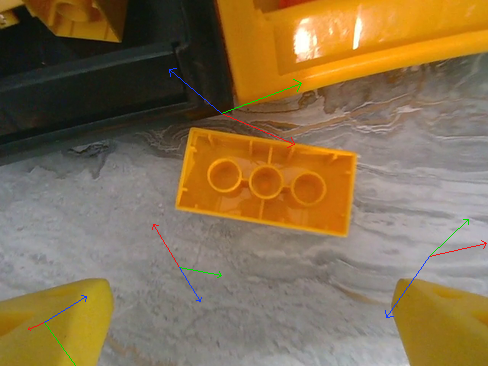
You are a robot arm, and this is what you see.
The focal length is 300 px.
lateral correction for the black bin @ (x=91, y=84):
left
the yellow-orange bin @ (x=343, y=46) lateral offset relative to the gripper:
right 1.2 inches
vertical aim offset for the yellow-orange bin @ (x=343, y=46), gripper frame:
up 2.8 inches
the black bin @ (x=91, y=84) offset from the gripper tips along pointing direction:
1.3 inches
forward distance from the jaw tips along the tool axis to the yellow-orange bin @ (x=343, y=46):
1.7 inches
